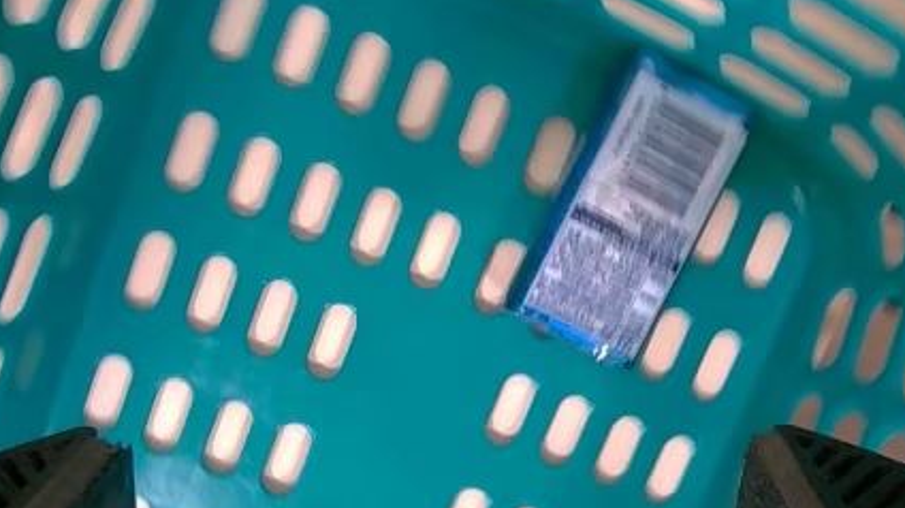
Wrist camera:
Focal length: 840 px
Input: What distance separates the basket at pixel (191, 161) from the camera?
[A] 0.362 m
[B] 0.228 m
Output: B
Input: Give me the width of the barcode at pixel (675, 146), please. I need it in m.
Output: 0.021 m
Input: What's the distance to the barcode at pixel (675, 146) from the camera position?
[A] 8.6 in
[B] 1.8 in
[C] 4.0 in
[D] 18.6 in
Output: A
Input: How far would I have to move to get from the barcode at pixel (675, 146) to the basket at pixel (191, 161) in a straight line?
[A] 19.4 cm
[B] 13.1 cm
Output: B
